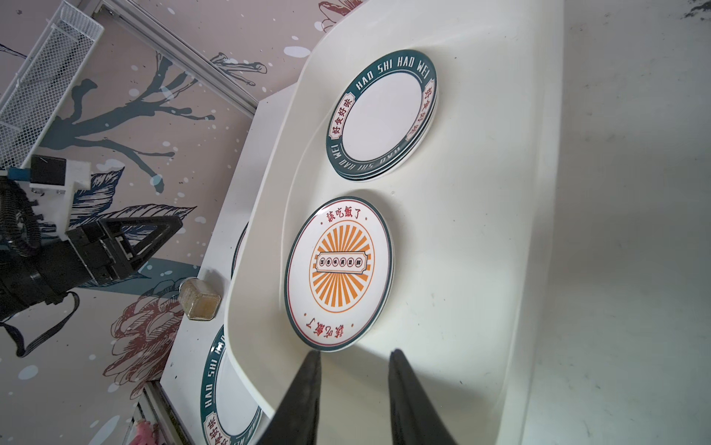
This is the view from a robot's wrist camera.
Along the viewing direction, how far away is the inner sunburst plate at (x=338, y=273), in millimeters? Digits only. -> 323
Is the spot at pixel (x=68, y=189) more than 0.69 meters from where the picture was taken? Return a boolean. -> false
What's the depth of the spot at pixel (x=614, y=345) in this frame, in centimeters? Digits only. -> 17.0
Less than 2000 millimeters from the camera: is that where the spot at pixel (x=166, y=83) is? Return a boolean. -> true
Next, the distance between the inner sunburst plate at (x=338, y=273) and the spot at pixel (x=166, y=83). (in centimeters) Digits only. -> 64.5
